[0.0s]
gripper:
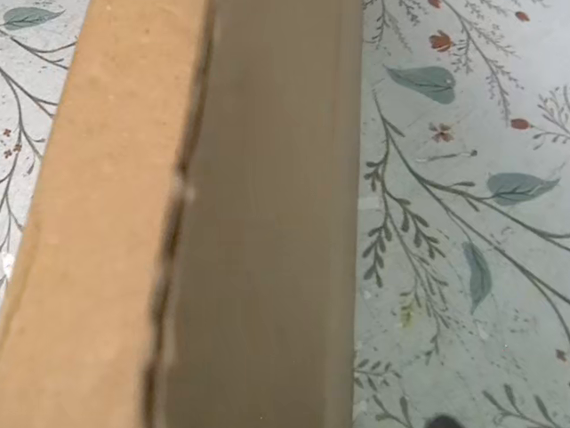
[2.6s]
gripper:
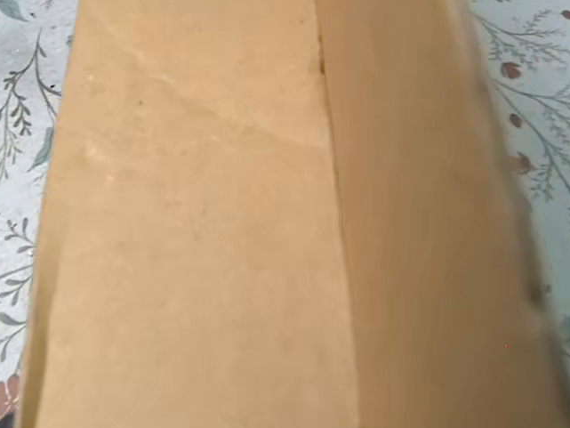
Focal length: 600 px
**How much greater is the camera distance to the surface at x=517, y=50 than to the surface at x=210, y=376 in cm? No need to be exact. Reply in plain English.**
26 centimetres.

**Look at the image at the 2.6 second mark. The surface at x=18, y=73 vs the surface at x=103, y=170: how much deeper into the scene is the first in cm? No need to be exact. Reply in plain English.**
23 centimetres farther.

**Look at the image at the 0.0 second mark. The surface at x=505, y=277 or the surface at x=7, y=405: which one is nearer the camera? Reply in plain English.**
The surface at x=7, y=405 is closest.

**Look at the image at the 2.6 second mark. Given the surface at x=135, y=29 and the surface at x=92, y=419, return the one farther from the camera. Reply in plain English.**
That's the surface at x=135, y=29.

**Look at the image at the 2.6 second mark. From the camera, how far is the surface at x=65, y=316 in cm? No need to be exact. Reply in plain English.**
Looks like 9 centimetres.

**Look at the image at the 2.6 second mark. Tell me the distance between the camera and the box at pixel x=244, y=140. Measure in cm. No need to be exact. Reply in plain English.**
The depth is 10 centimetres.

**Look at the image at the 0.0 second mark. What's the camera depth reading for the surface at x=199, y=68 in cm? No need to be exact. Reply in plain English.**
The surface at x=199, y=68 sits about 9 centimetres away.

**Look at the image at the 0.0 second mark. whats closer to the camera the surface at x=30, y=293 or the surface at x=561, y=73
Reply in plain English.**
The surface at x=30, y=293, by the look of it.

